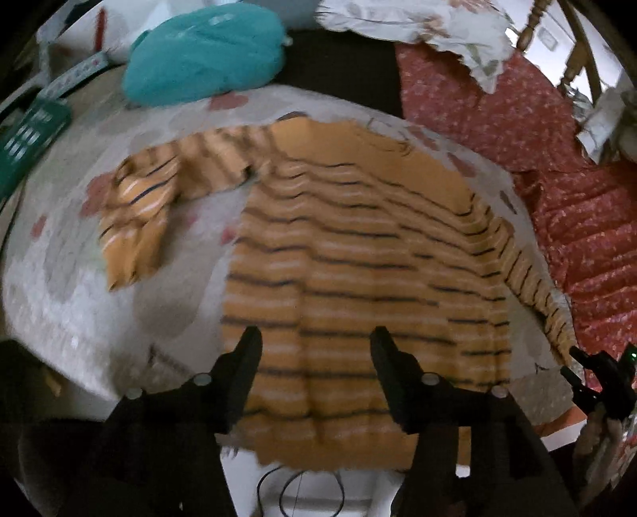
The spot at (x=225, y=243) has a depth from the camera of 252 millimeters.
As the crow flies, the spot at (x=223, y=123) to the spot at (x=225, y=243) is 275 millimeters.
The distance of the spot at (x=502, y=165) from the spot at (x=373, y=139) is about 536 millimeters.
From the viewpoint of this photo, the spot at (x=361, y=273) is 263 millimeters away.
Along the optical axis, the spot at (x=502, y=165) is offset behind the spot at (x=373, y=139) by 167 millimeters.
